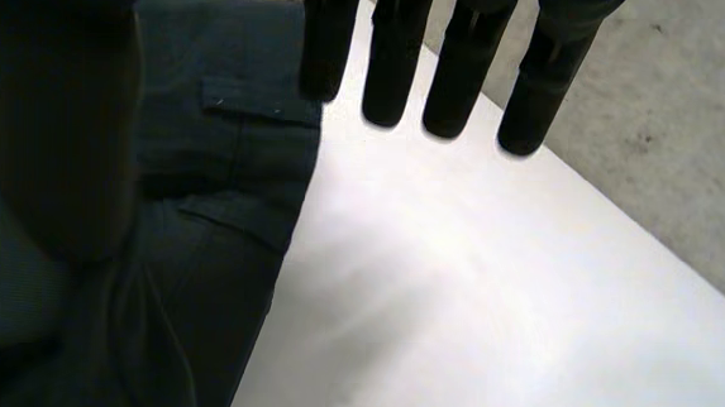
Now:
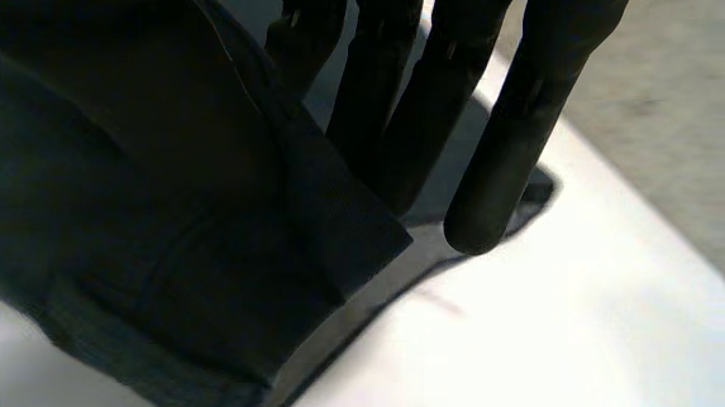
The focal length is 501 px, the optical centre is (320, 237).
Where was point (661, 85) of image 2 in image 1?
[660, 120]
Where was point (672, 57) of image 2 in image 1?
[669, 91]
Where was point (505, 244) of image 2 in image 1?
[480, 329]
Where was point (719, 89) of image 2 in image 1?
[723, 121]
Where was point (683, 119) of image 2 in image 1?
[688, 154]
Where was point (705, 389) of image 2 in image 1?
out of view
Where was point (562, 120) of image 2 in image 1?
[560, 160]
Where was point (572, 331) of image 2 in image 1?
out of view
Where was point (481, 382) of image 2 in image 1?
out of view
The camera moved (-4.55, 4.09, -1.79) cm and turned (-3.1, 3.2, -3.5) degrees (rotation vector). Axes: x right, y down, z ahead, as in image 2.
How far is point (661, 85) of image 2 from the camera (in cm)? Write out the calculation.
Match in image 1: (660, 120)
Lens distortion: small
Corrected for the turn = (660, 120) rotated by (3.1, -3.2, 3.5) degrees = (632, 116)
Parallax in y = 116 - 85 = 31 px
Pixels from centre = 116 - 237 = -121 px
Depth = (focal length * move down - pixels from centre * move ahead) / parallax = (501 * 4.09 - (-121) * (-1.79)) / 31 = (2049.09 - 216.59) / 31 = 1832.5 / 31 = 59.1 cm
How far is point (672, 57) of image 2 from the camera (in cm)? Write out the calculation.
Match in image 1: (669, 91)
Lens distortion: small
Corrected for the turn = (669, 91) rotated by (3.1, -3.2, 3.5) degrees = (643, 88)
Parallax in y = 88 - 57 = 31 px
Pixels from centre = 88 - 237 = -149 px
Depth = (focal length * move down - pixels from centre * move ahead) / parallax = (501 * 4.09 - (-149) * (-1.79)) / 31 = (2049.09 - 266.71) / 31 = 1782.38 / 31 = 57.5 cm
